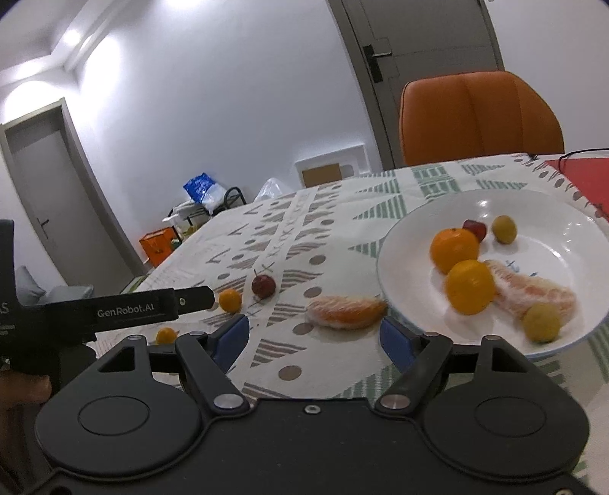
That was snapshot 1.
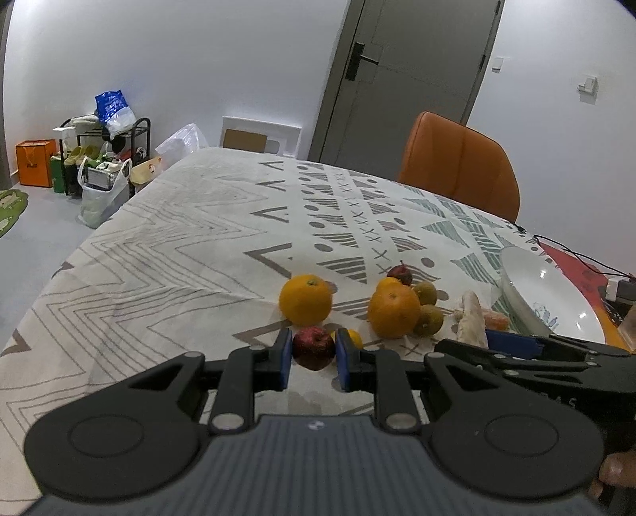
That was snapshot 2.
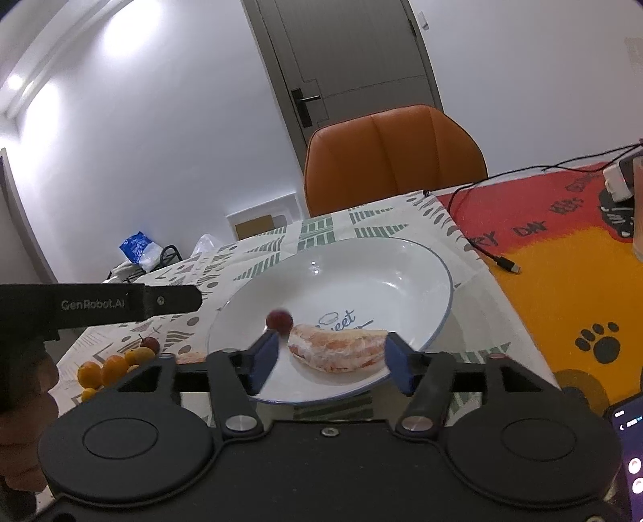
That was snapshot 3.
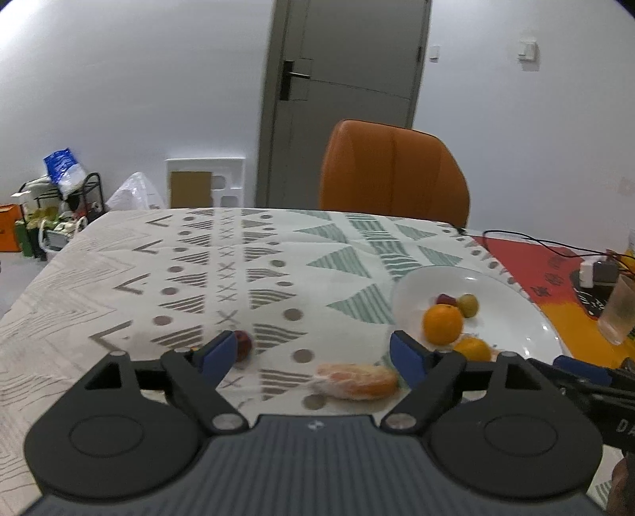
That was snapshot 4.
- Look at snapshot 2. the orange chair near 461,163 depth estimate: 80 cm.
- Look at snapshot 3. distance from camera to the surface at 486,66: 87 cm.
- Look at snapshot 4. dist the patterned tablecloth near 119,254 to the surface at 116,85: 157 cm.
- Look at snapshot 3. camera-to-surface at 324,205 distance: 72 cm.
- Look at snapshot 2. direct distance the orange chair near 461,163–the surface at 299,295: 83 cm.
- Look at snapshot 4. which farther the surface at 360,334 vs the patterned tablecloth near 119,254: The patterned tablecloth near 119,254.
